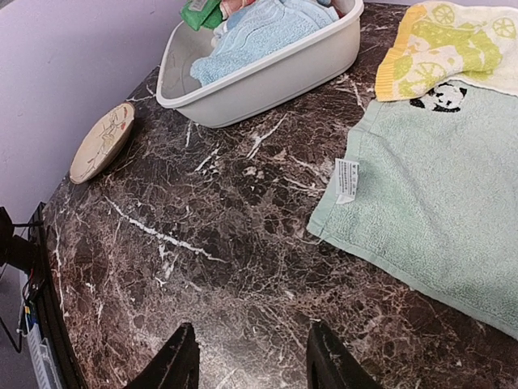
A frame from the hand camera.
Would a 30 cm advance of the TCP along its approach vector fall short of the pink towel at (227, 10)? Yes or no? Answer: yes
how much further forward from the gripper tips to the mint towel at (432, 215)
Measure in centimeters. Digits only. Answer: 9.1
what's the in-plane offset to the tag at (346, 169) from the tool tip's line
Measure in centimeters. Answer: 6.9 to the right; 1.9 up
